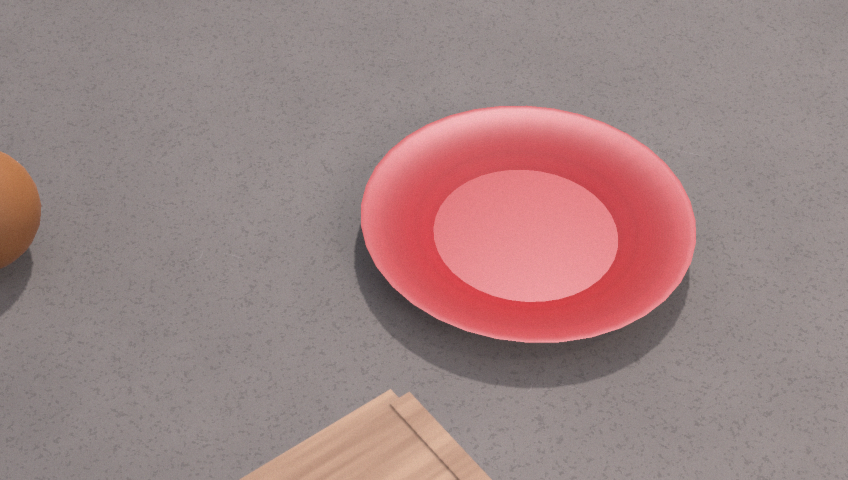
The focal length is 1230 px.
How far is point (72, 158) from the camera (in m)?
0.612
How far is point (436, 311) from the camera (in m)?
0.524
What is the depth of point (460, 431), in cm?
50.2
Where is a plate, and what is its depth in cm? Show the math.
Location: (528, 224)
Edges: (361, 224), (695, 224)
Apparent span = 695 - 361 = 334 px
Real span: about 15.3 cm
Distance from the camera = focal length * real span / apparent span = 1230 * 15.3 / 334 = 56.3 cm
